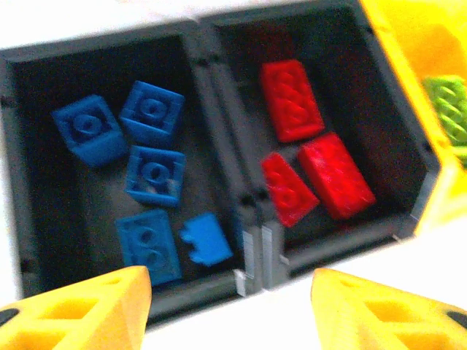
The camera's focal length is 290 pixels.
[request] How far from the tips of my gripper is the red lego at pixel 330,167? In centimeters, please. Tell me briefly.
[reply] 16.3 centimeters away.
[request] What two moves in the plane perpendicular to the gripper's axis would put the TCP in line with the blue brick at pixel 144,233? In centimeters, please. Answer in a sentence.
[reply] To line the gripper up with the blue brick at pixel 144,233 in its own frame, it should move 6.0 centimeters left and 5.1 centimeters down.
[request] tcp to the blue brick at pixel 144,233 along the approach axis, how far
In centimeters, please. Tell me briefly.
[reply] Approximately 9.3 centimeters.
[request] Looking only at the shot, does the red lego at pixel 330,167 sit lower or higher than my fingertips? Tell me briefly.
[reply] In the shot, the red lego at pixel 330,167 appears higher than the fingertips.
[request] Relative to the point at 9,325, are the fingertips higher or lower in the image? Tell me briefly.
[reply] In the image, the fingertips appear higher than the point at 9,325.
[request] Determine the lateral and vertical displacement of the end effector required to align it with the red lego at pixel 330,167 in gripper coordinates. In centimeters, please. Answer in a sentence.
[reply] In the end effector's frame, pointing the fingers straight at the red lego at pixel 330,167 calls for a shift of 7.9 centimeters right and 2.1 centimeters down.
